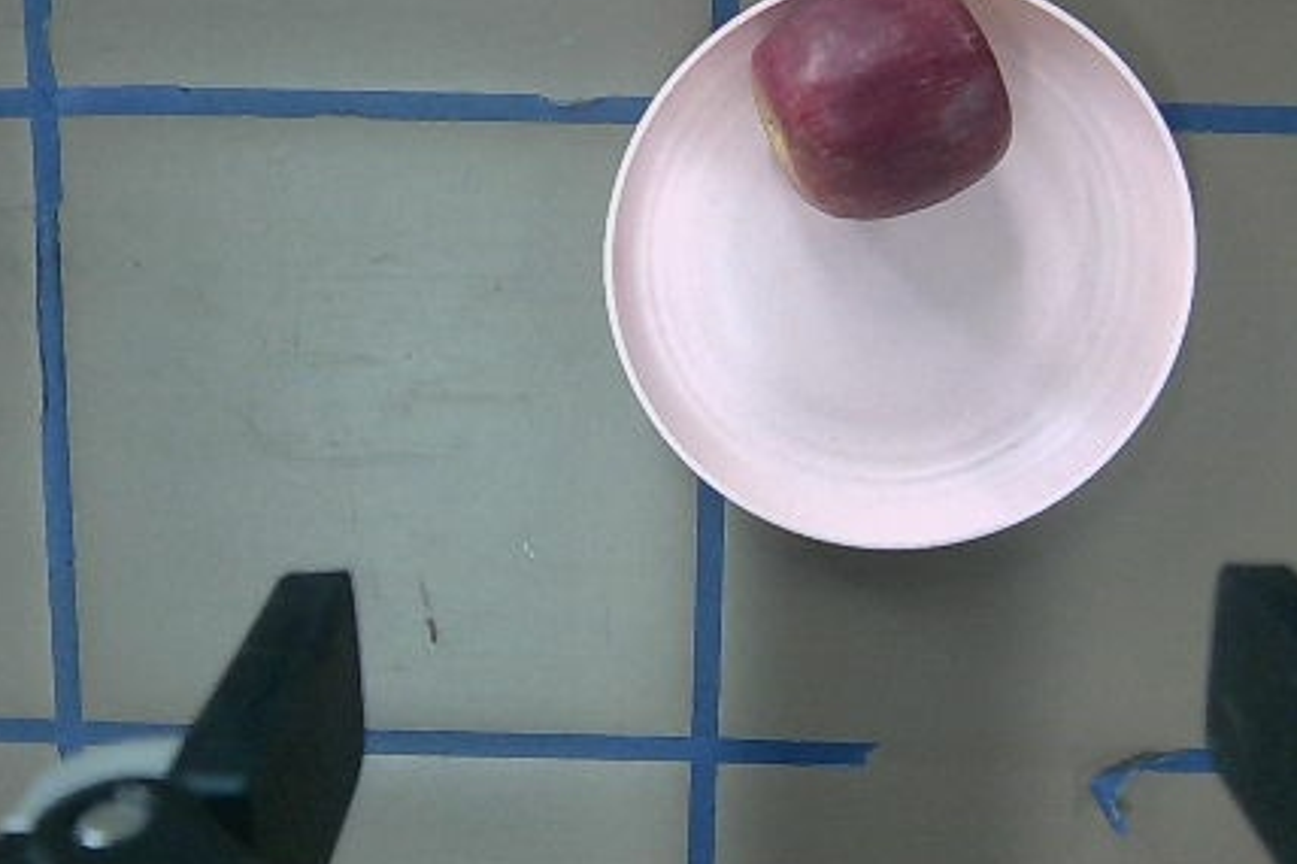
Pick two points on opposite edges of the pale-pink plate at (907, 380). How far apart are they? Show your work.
Actual size ~ 19.7 cm
Opposite edges: (607, 259), (1195, 259)
Size in pixels = 1195 - 607 = 588 px
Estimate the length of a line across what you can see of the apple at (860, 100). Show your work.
Actual size ~ 7.2 cm
Opposite edges: (767, 136), (991, 52)
Size in pixels = sqrt((991 - 767)**2 + (136 - 52)**2) = 239 px
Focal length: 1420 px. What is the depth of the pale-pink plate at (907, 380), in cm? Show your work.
Distance from the camera = focal length * actual size / size in pixels = 1420 * 19.7 / 588 = 47.6 cm
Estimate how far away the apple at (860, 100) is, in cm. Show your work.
Distance from the camera = focal length * actual size / size in pixels = 1420 * 7.2 / 239 = 42.8 cm
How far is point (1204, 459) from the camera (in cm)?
51.0
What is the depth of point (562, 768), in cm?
53.2
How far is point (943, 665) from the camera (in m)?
0.52
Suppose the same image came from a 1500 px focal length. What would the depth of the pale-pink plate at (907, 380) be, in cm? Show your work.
Distance from the camera = focal length * actual size / size in pixels = 1500 * 19.7 / 588 = 50.3 cm
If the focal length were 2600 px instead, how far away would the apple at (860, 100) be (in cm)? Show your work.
Distance from the camera = focal length * actual size / size in pixels = 2600 * 7.2 / 239 = 78.3 cm
